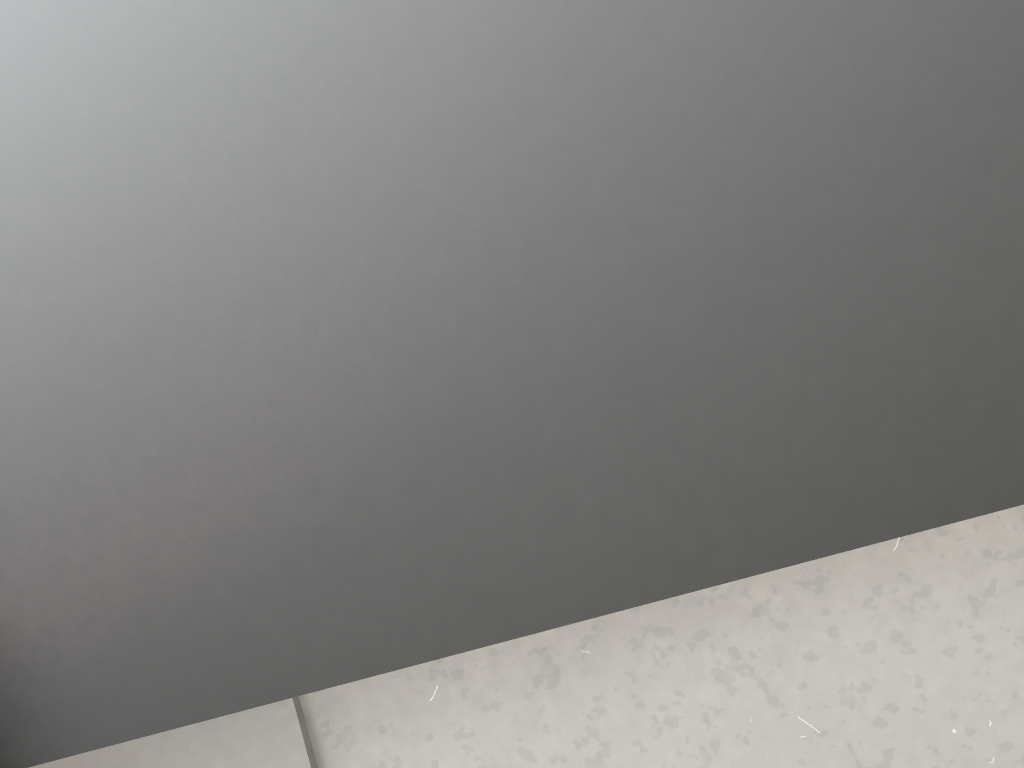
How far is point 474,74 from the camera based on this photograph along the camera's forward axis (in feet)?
1.612

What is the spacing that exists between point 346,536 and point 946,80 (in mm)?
174

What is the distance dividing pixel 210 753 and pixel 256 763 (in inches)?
0.55

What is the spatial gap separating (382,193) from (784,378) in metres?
0.137

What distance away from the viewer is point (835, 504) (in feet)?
2.224

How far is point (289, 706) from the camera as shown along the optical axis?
32.83 inches

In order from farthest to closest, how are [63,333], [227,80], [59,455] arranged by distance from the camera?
[59,455] → [63,333] → [227,80]

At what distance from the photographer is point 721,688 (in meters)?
0.846

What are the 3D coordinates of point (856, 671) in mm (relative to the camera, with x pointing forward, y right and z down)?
(848, 104, 87)

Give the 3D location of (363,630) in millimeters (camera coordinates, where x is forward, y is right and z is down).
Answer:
(664, -35, 58)

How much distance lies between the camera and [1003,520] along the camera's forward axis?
874 mm

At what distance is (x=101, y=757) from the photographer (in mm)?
826

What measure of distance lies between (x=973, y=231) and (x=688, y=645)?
0.293 m

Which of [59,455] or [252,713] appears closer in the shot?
[59,455]

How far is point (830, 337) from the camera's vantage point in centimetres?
60.7

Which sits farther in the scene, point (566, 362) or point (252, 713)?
point (252, 713)

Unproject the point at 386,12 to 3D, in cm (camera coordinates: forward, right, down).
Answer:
(47.0, -2.1, -6.2)

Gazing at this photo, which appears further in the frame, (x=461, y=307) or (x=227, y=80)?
(x=461, y=307)

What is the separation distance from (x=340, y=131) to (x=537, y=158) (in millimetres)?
43

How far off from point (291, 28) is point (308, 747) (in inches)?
15.70

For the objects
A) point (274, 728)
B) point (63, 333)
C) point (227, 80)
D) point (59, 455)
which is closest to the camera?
point (227, 80)

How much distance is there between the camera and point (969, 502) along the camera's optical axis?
0.698 meters

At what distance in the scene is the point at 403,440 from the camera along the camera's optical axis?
1.945 ft
